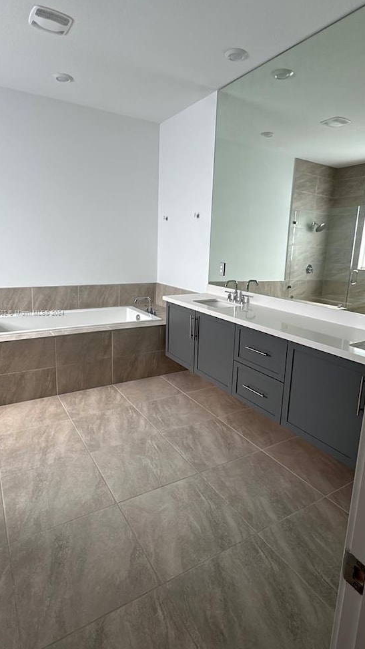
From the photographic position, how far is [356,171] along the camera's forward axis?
228cm

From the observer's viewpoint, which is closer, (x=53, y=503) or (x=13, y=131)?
(x=53, y=503)

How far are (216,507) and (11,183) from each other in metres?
3.43

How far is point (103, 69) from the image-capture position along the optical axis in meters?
2.88

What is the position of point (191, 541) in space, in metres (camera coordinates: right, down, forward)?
(0.05, 1.02, 1.73)

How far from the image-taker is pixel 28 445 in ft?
8.10

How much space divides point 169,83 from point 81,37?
89 cm

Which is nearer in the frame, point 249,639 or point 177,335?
point 249,639

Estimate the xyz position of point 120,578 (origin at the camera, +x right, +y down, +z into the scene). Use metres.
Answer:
(-0.26, 1.05, 1.54)

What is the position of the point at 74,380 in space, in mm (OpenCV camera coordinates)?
(-971, 496, 3278)

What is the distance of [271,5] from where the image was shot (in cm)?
199

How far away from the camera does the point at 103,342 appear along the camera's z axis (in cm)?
333

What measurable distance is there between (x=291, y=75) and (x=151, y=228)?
2.32 m

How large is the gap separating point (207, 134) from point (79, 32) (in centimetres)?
145

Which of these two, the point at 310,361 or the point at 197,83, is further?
the point at 197,83

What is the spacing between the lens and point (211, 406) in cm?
309

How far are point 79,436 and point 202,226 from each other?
228 centimetres

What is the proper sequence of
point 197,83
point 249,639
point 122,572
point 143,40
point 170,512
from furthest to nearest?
point 197,83
point 143,40
point 170,512
point 122,572
point 249,639

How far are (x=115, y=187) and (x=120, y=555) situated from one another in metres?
3.62

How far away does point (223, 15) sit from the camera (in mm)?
2096

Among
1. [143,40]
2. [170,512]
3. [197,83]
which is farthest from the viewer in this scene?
[197,83]

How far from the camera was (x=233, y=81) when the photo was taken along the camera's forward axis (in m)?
3.01

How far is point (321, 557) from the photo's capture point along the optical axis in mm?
1648
